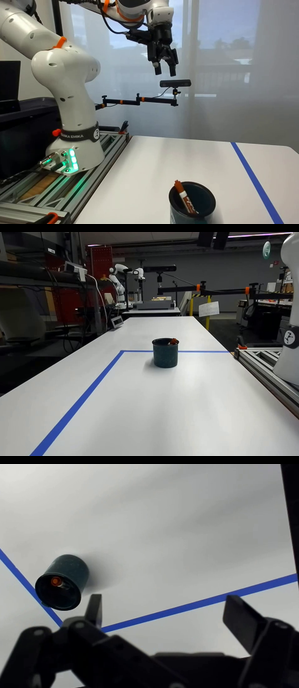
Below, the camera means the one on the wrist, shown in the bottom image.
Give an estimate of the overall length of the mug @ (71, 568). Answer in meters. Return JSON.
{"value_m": 0.132}
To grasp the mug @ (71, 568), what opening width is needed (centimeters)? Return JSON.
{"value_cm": 9.2}
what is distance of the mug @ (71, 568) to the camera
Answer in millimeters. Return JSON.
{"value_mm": 507}
